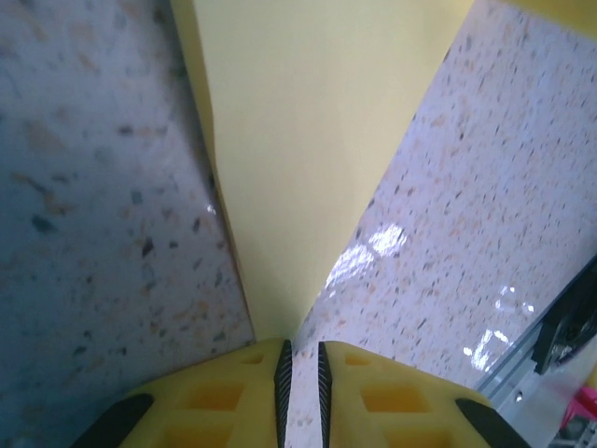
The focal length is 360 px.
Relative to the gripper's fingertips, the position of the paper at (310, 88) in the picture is higher.
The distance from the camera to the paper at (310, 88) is 66 mm.
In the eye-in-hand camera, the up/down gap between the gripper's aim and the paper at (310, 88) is 65 mm up.
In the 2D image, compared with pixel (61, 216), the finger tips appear lower.
